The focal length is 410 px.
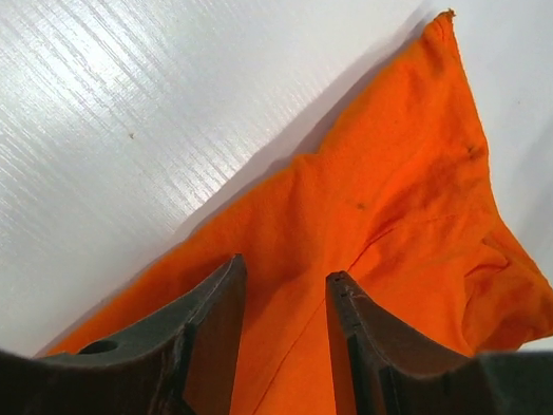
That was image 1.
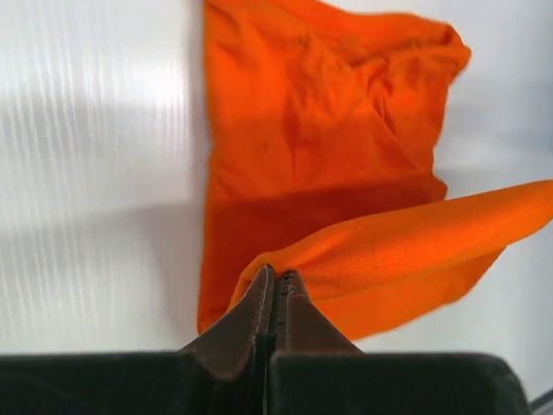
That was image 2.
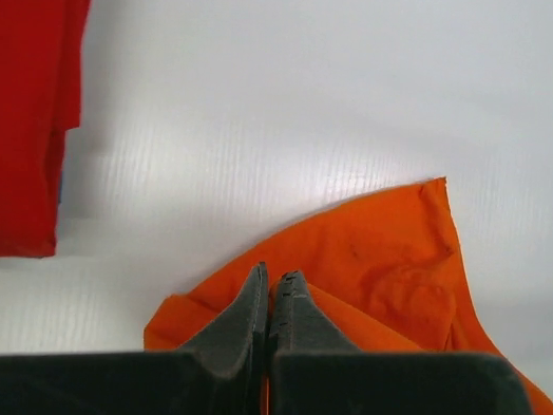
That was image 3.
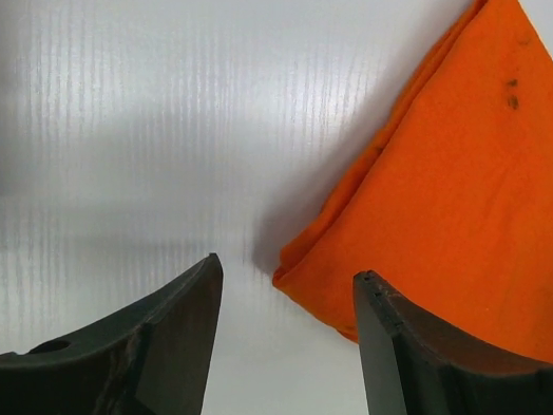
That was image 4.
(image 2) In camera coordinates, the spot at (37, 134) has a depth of 216 mm.
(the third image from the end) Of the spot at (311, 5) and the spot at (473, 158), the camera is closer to the spot at (311, 5).
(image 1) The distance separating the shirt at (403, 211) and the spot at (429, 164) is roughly 26 mm.
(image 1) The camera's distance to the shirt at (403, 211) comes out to 185 mm.
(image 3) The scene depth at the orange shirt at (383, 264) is 297 mm.
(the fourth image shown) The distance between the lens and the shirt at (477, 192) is 237 mm.
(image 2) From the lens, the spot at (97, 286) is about 242 mm away.
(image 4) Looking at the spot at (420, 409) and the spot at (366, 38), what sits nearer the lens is the spot at (420, 409).
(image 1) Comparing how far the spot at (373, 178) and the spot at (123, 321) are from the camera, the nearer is the spot at (123, 321).
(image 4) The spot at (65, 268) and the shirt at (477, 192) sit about 224 mm from each other.
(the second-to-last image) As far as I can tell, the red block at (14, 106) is 187 mm from the camera.
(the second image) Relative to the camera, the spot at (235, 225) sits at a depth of 268 mm.
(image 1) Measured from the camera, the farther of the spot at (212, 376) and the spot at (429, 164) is the spot at (429, 164).
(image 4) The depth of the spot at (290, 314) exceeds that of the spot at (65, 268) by 38 mm.
